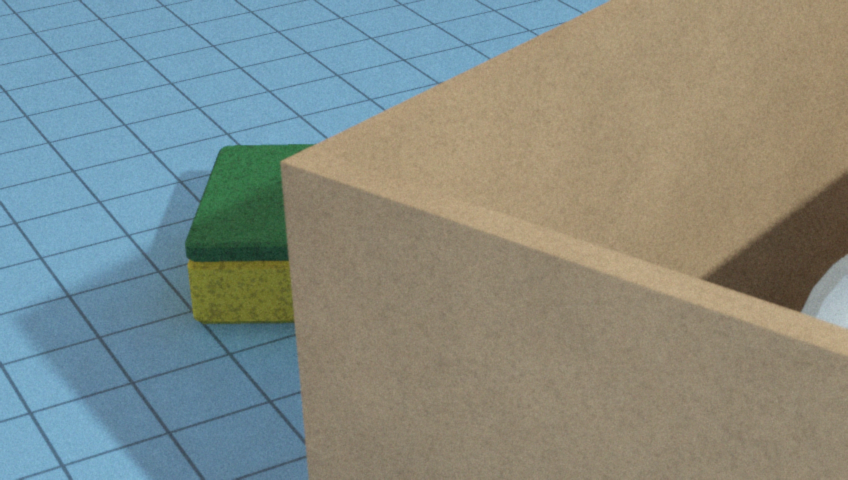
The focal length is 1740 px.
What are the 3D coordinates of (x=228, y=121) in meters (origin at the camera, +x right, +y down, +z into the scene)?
(-0.071, -0.043, 0.628)

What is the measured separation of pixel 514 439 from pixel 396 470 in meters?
0.033

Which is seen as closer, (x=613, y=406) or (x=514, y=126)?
(x=613, y=406)

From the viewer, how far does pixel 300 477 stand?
1.405 feet

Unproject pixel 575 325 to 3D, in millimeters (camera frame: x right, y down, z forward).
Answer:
(24, 13, 273)

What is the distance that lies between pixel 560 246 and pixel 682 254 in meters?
0.147

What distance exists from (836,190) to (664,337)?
224mm

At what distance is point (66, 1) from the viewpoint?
753mm

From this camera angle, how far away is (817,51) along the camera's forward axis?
1.442 ft

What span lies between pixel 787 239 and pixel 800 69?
4.7 centimetres

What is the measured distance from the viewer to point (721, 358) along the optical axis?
0.256 meters

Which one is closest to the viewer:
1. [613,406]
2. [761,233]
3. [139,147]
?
[613,406]

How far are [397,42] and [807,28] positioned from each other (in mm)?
281

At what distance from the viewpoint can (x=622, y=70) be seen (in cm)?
37.2

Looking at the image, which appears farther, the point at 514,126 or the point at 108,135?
the point at 108,135

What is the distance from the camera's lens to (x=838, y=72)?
45.2 centimetres

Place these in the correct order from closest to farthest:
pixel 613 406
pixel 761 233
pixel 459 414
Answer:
1. pixel 613 406
2. pixel 459 414
3. pixel 761 233

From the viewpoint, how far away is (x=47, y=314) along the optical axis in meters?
0.507

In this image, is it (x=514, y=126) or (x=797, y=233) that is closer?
(x=514, y=126)

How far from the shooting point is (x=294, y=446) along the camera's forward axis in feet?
1.445

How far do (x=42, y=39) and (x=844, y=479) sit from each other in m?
0.524

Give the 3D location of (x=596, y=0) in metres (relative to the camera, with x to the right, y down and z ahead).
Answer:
(0.072, -0.100, 0.725)

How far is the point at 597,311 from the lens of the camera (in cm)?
26.9
